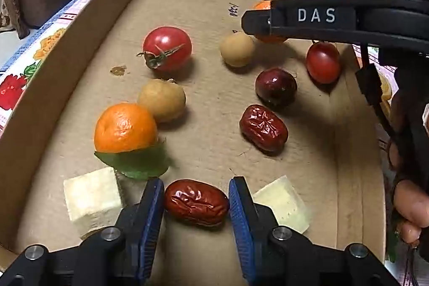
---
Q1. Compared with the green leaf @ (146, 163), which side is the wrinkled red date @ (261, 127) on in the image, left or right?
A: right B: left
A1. A

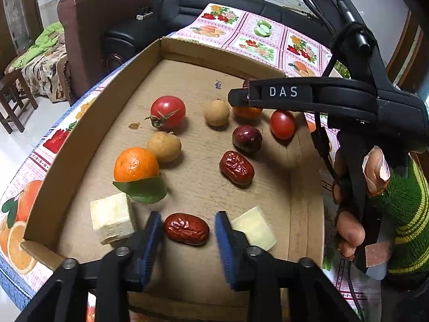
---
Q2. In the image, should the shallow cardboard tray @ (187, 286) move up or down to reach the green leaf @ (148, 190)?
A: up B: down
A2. A

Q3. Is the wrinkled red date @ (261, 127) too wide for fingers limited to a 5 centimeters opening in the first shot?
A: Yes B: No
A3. B

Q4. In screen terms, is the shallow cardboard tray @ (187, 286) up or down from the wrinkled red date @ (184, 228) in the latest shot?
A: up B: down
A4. B

